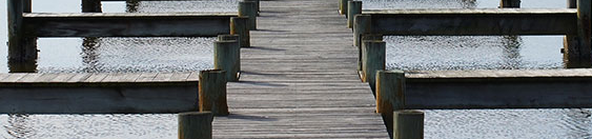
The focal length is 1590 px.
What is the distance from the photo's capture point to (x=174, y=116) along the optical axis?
15456mm

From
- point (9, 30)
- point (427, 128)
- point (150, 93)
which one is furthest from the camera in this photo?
point (9, 30)

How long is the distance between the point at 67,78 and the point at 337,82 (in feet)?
6.91

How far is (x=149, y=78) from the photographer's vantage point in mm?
12208

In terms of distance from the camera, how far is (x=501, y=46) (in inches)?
891

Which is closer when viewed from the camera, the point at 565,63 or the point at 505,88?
the point at 505,88

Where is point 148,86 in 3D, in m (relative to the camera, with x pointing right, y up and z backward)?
(-1.12, -0.13, -12.11)

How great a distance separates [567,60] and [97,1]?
7648 mm

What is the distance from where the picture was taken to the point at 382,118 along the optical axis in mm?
10873

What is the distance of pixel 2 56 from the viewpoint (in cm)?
2163

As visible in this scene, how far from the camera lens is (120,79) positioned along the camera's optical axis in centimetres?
1220

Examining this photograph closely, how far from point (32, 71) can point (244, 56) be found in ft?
19.2

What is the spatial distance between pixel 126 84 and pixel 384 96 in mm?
2245

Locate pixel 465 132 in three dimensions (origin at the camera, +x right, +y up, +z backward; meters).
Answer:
(1.53, -0.57, -14.44)

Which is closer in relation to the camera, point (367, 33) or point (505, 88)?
point (505, 88)

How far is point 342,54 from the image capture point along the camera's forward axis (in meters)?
14.3

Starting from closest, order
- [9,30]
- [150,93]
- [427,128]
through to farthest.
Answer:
[150,93]
[427,128]
[9,30]

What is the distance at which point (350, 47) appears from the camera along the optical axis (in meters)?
14.8

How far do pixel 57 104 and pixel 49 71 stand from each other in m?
7.56

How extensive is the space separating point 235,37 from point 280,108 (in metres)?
1.96

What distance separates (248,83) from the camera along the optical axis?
12424 millimetres

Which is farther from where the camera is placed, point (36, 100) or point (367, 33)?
point (367, 33)

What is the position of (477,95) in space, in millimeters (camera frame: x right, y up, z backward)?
(1410, -200, -12398)
